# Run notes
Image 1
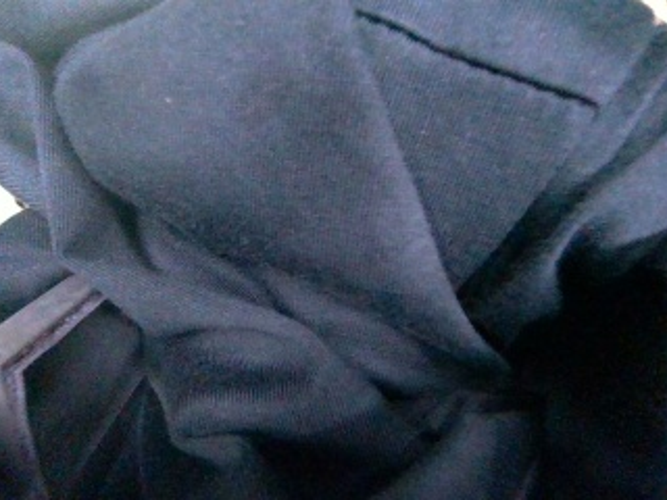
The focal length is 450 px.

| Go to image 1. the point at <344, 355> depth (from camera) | 0.079 metres |
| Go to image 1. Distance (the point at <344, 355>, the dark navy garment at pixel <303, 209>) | 0.027 metres |
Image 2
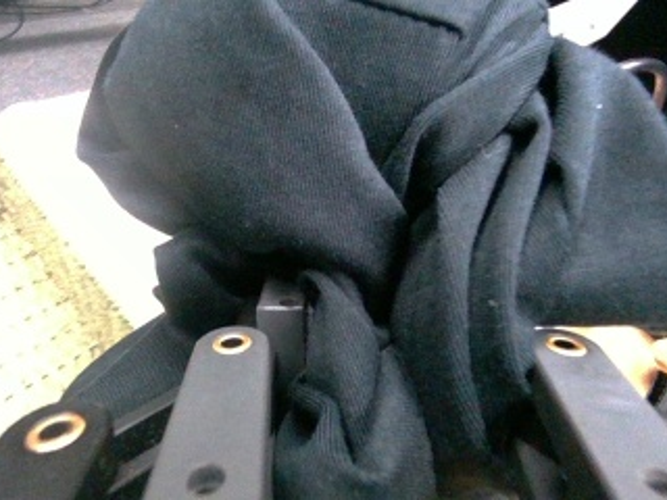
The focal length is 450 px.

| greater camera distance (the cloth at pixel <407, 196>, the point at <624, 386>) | The cloth at pixel <407, 196> |
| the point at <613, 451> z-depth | 0.052 metres |
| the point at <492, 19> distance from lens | 0.079 metres |
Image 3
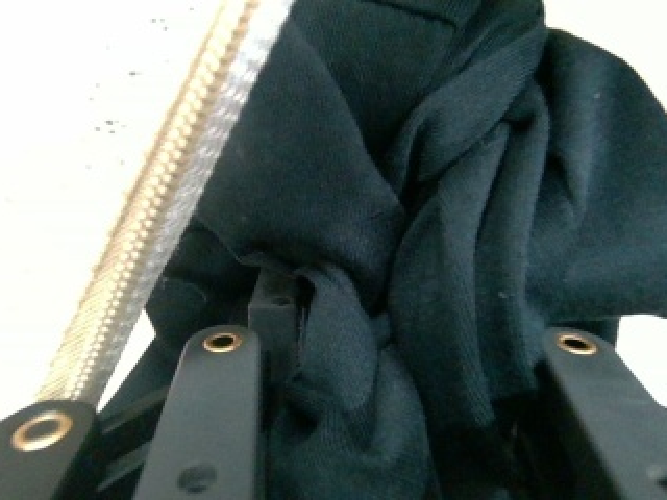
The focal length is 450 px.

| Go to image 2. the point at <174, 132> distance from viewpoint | 0.079 metres |
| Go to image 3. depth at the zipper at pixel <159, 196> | 0.074 metres |
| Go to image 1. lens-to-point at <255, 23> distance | 0.067 metres |
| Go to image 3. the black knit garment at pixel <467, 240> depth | 0.071 metres |
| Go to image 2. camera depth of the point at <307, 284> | 0.083 metres |
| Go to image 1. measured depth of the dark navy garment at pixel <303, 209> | 0.071 metres |
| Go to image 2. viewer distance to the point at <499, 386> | 0.067 metres |
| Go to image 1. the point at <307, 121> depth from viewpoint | 0.068 metres |
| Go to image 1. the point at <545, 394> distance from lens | 0.078 metres |
